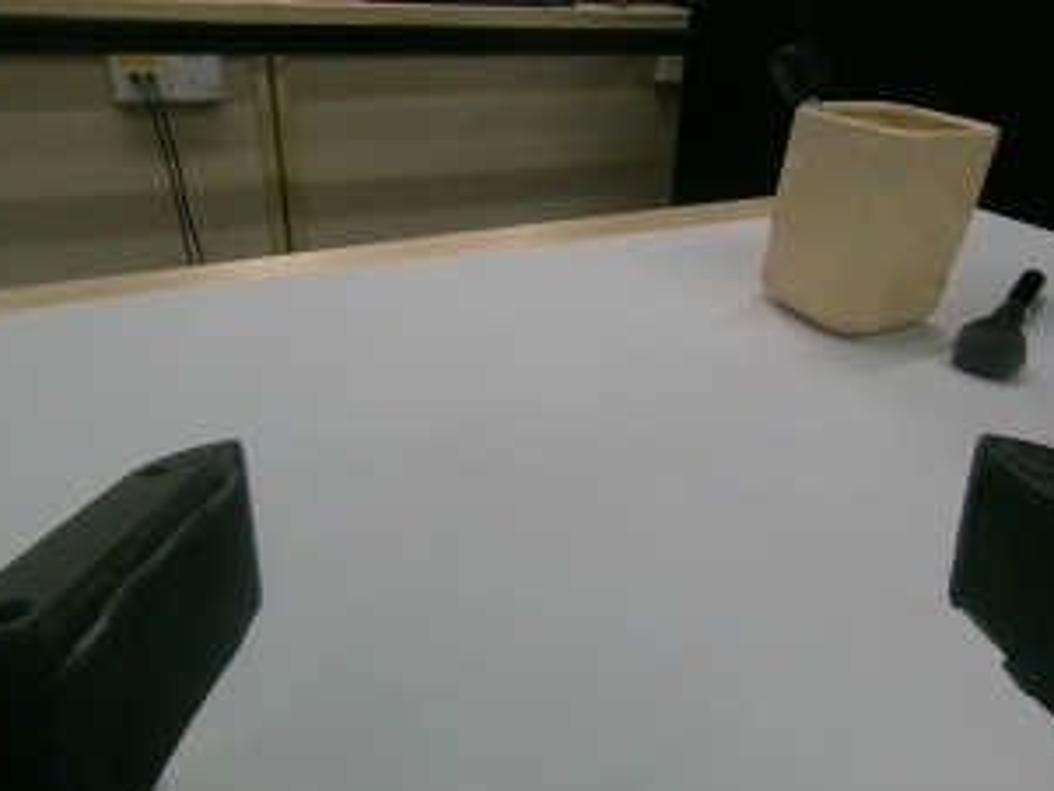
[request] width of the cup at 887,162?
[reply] 10 cm.
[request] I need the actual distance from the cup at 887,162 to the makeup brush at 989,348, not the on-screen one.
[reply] 11 cm.
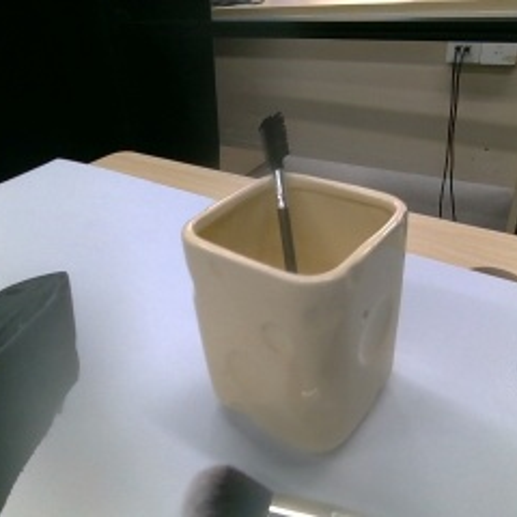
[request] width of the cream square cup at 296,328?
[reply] 10 cm.
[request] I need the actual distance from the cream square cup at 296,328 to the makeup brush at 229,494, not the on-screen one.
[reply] 8 cm.
